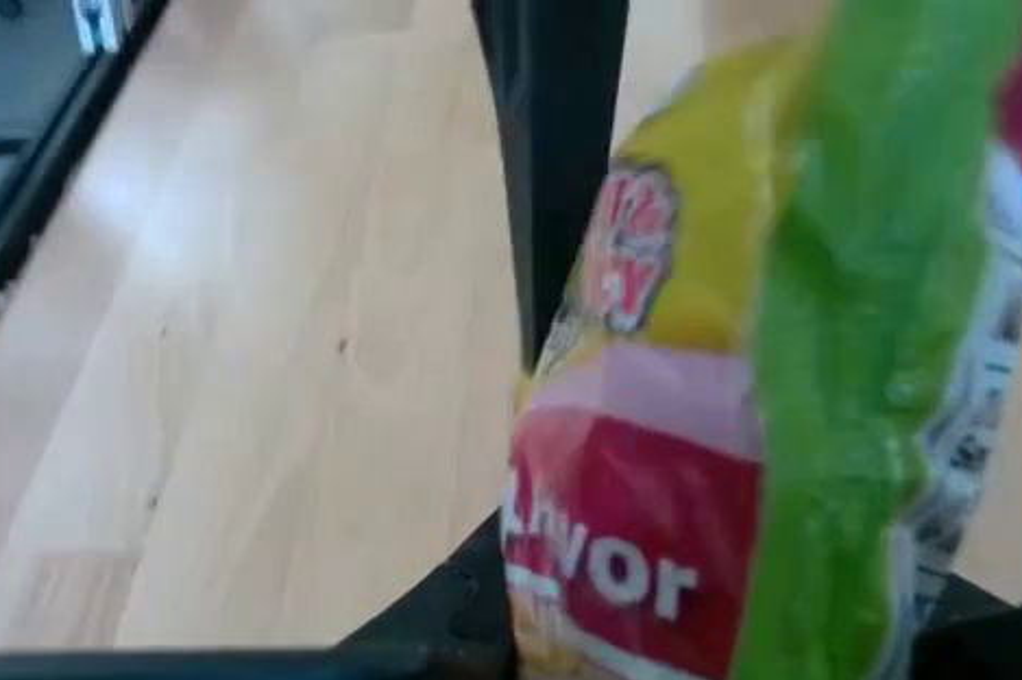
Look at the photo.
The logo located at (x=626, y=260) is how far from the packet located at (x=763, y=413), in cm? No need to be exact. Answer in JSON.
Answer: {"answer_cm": 2}
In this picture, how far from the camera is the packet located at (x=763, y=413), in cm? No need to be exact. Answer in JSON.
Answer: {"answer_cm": 6}
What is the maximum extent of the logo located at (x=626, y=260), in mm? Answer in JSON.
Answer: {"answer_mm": 16}
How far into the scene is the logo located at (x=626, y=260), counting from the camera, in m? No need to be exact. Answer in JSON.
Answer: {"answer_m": 0.07}
